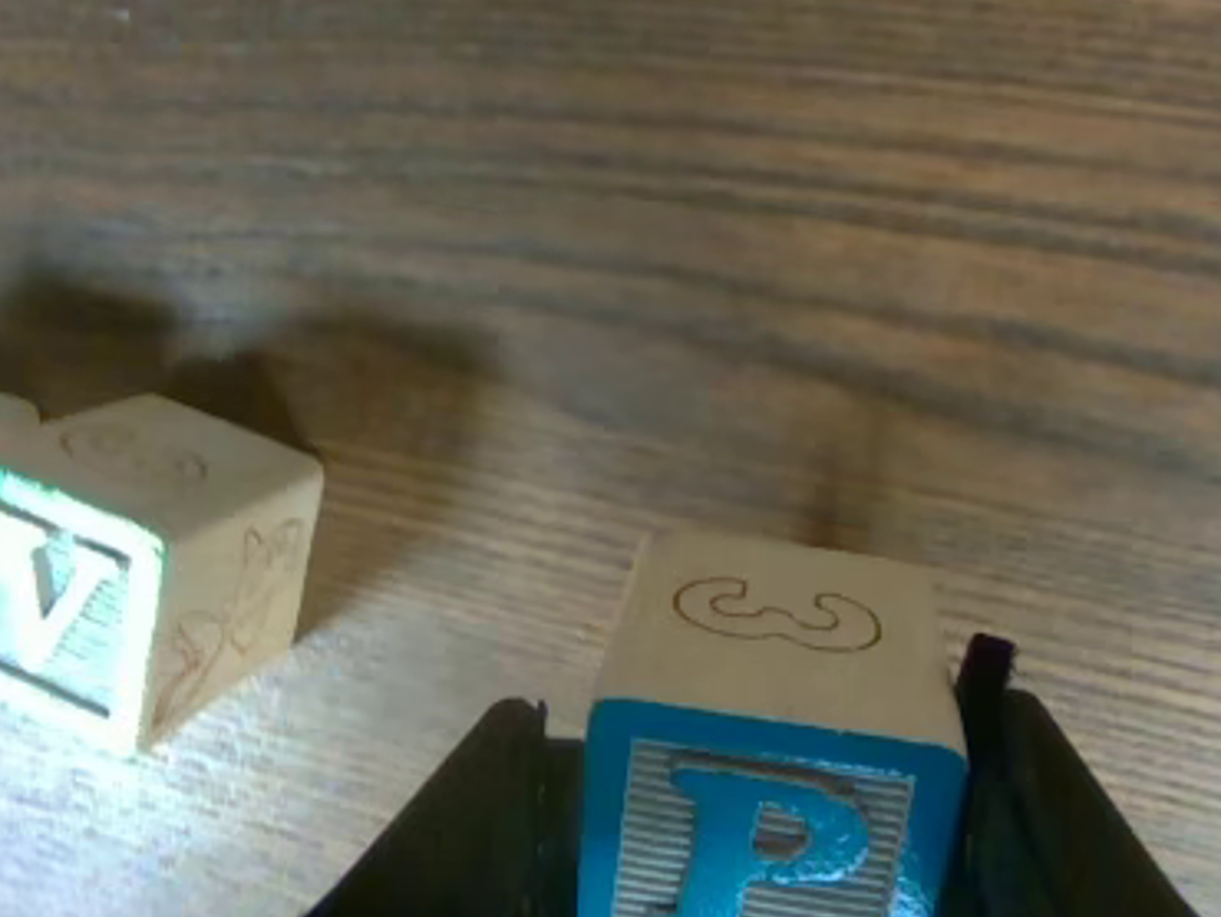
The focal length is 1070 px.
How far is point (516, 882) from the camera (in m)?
0.070
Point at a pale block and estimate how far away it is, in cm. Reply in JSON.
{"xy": [127, 519], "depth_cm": 11.8}
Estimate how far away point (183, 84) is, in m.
0.139
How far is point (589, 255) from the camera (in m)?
0.130
